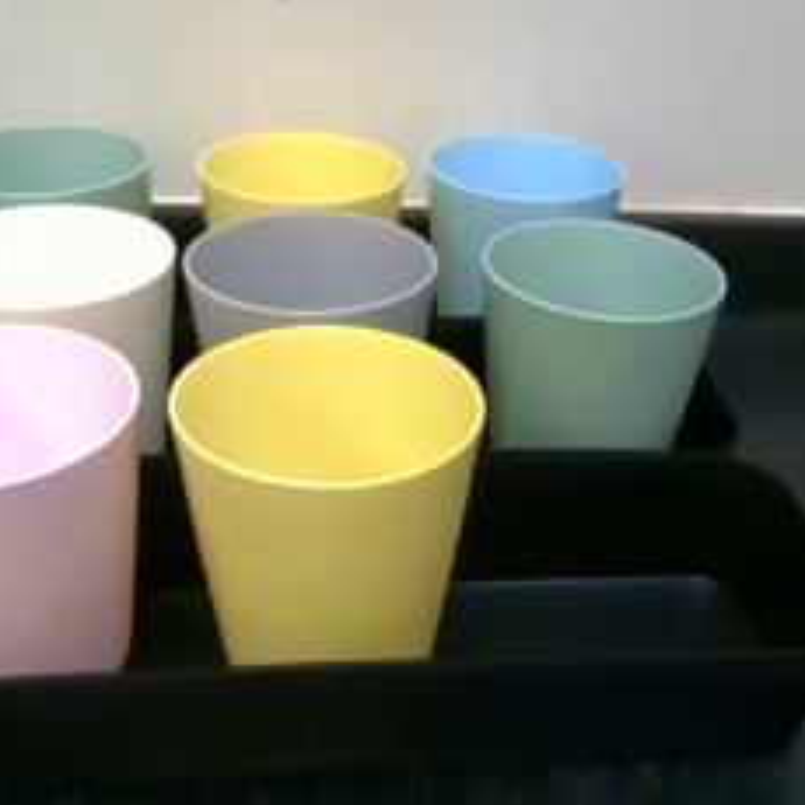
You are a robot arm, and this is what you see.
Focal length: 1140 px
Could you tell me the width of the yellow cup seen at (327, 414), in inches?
2.7 inches
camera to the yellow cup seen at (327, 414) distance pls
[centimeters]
32.8 centimeters
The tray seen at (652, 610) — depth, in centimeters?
36.3 centimeters
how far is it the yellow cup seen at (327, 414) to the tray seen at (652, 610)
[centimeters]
12.2 centimeters
